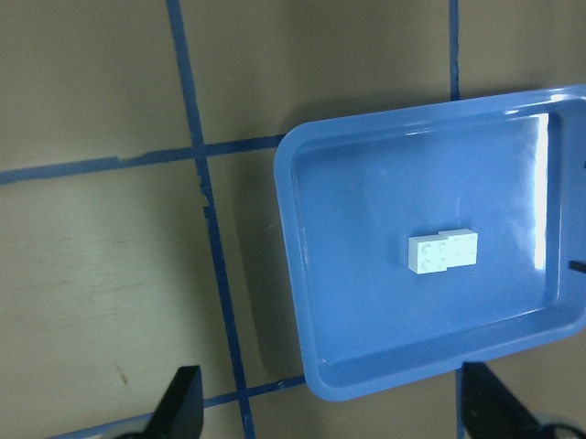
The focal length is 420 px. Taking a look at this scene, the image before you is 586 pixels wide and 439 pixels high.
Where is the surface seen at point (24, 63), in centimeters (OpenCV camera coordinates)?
(-22.5, -13.1, 35.0)

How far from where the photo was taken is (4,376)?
399 mm

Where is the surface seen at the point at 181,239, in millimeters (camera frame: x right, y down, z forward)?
(-108, 17, 404)

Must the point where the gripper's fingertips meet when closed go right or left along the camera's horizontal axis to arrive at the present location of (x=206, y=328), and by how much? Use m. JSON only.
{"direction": "left", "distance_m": 0.102}

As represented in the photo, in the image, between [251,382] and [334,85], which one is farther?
[251,382]

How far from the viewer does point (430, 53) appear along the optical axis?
1.357ft

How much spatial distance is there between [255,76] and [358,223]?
17.4 centimetres

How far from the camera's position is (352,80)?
40.5 centimetres

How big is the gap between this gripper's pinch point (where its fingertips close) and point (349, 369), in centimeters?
30.8

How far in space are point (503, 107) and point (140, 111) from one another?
33.1 cm

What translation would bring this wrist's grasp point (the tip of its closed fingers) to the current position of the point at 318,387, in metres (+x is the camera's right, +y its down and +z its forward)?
(0.010, 0.106, 0.257)

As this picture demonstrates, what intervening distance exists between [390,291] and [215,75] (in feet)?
0.917

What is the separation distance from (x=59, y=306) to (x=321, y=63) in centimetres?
33.4

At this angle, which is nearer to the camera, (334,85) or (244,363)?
(334,85)

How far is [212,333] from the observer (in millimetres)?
429

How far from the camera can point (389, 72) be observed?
16.14 inches

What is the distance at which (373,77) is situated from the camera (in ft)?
1.338

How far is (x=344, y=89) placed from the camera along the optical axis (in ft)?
1.328

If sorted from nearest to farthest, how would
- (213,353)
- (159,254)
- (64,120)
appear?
1. (64,120)
2. (159,254)
3. (213,353)

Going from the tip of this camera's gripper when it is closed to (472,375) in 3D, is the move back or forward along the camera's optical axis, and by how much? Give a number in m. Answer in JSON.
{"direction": "back", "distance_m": 0.024}

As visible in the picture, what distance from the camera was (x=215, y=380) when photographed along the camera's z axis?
440mm

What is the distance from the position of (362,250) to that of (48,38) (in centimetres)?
33.9

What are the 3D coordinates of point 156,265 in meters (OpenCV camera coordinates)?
(-0.133, 0.042, 0.405)

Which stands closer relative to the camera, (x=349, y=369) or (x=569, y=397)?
(x=349, y=369)

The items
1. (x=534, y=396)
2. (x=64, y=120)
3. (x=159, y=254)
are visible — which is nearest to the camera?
(x=64, y=120)

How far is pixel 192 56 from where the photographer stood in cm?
37.3

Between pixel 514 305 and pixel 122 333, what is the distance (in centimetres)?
42.7
